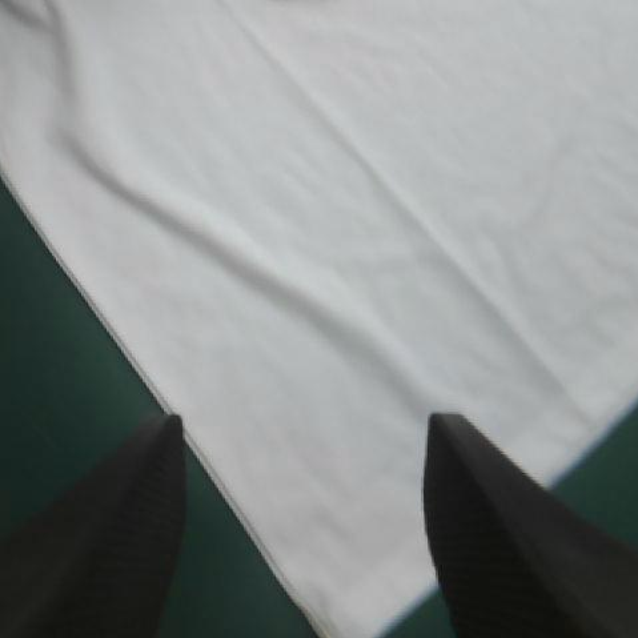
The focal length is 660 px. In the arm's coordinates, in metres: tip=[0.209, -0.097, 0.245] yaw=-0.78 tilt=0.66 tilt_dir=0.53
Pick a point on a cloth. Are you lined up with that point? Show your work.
Cloth: pixel (345, 220)
Going straight down, the gripper lands at: (231, 466)
Error right in the image ≈ 0.058 m
Error up in the image ≈ 0.118 m
Image right, in the arm's axes = (cos(yaw), sin(yaw)) = (cos(-0.78), sin(-0.78)) = (0.711, -0.703)
Image up, in the arm's axes = (-sin(yaw), cos(yaw)) = (0.703, 0.711)
Move = error right × image right + error up × image up = 0.058 × (0.711, -0.703) + 0.118 × (0.703, 0.711) = (0.124, 0.043) m
Target = tip + move = (0.209, -0.097) + (0.124, 0.043) = (0.333, -0.054) m
Length of the move = √(0.124² + 0.043²) = 0.131 m
Lined up (within 0.02 m)? 0.131 ≥ 0.02, so no
